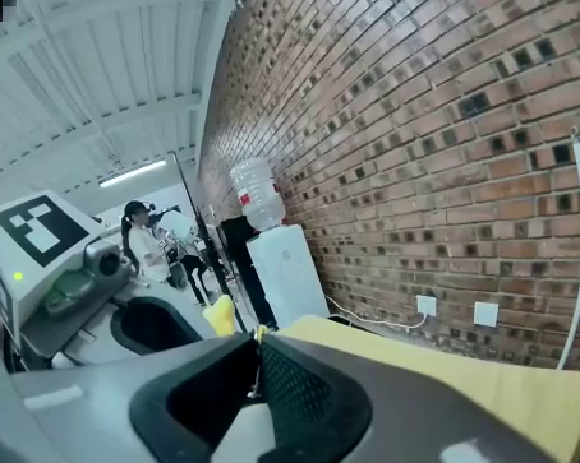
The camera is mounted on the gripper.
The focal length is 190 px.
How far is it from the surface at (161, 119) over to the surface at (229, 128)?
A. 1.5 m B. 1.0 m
A
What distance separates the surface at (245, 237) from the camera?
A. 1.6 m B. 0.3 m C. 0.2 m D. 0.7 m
A
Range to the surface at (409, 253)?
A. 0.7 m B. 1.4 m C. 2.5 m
A
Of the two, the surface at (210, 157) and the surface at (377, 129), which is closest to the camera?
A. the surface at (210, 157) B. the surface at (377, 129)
B
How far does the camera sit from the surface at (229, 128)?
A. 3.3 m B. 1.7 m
B
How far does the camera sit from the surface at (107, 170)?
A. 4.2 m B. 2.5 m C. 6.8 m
B
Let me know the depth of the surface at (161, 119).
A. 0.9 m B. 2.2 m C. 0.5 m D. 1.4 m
B
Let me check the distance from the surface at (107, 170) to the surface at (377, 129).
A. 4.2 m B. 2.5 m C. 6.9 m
A
